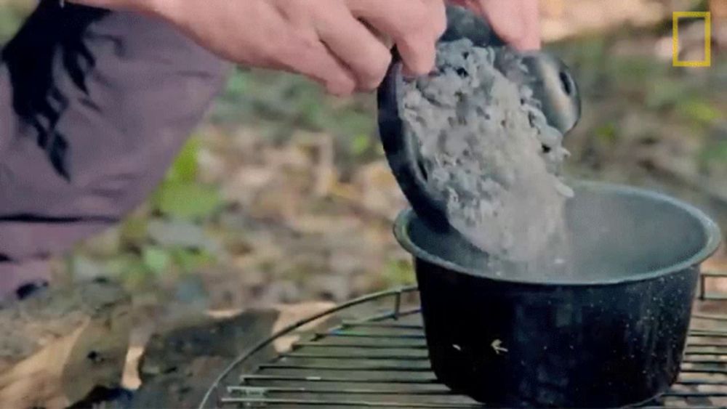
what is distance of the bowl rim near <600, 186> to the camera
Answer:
It's about 105.5 cm away.
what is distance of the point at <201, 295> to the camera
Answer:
It's about 144.9 cm away.
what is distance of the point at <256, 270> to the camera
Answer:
It's about 148.5 cm away.
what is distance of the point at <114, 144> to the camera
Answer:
It's about 126.1 cm away.
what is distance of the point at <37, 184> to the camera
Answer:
It's about 126.2 cm away.
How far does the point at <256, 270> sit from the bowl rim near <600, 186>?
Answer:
Roughly 48.0 cm.
